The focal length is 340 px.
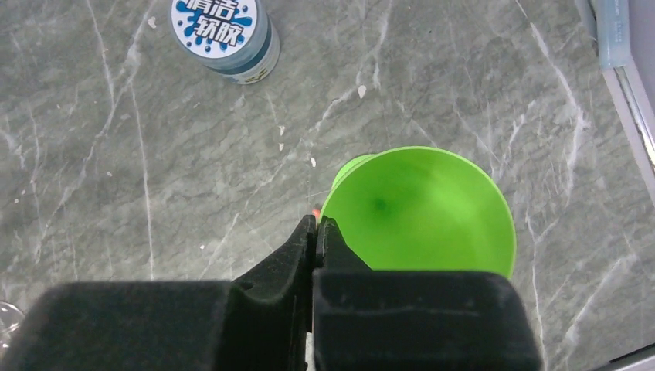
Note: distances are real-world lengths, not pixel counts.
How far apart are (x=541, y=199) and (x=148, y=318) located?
33.1 centimetres

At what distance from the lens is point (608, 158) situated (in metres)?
0.292

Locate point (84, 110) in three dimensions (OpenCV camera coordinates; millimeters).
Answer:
(-226, -67, 301)

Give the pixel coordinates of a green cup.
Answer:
[421, 209]

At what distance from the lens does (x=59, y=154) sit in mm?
304

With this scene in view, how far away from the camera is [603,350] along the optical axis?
0.999 feet

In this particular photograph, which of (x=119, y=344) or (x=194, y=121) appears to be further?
(x=194, y=121)

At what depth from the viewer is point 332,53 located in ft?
0.954

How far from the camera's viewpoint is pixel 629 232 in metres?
0.296

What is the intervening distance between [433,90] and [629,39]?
6.91 inches

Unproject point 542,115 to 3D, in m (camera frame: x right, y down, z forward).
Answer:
(0.183, -0.060, 0.290)

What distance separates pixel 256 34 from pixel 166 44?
11.8cm

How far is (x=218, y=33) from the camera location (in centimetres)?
22.4

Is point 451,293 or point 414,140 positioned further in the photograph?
point 414,140

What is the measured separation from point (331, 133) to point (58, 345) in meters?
0.270

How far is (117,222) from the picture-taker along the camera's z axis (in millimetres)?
308

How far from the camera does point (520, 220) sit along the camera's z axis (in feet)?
0.976
